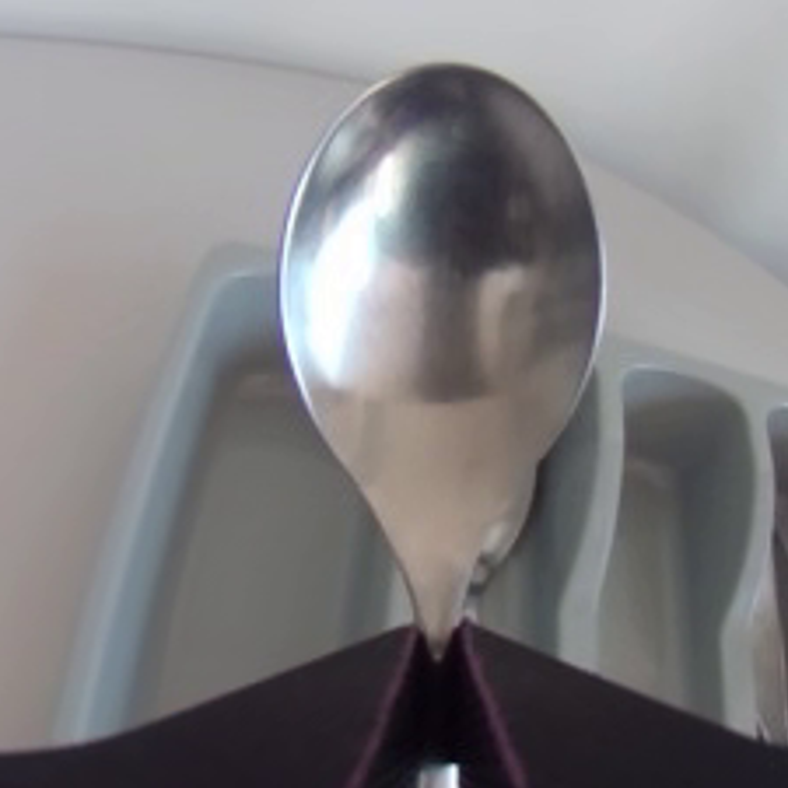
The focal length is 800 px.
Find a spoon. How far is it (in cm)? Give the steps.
Pixel: (446, 250)
Endpoints: (292, 362), (590, 362)
Size in the image = 590 - 292 = 298 px
Actual size ≈ 3.7 cm
Distance from the camera = focal length * actual size / size in the image = 800 * 3.7 / 298 = 9.9 cm
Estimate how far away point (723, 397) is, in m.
0.302
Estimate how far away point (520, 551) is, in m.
0.299
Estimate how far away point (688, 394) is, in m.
0.304
